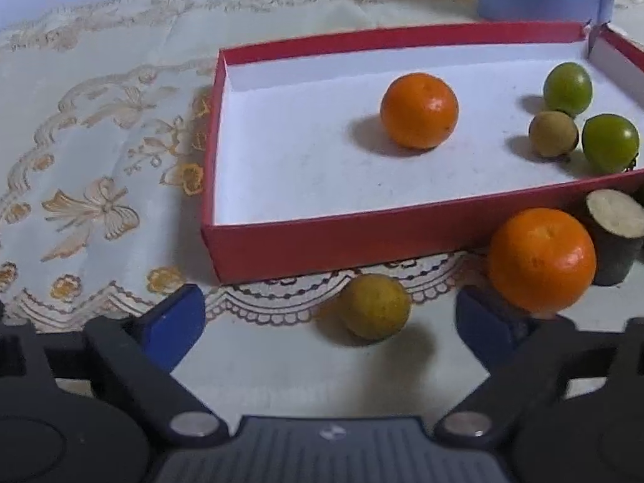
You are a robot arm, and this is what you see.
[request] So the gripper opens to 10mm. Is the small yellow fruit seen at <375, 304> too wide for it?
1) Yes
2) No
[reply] 1) Yes
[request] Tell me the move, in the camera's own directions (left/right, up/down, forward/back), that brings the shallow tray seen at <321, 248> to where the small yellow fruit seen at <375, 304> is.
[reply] 20mm to the right, then 17mm down, then 24mm back
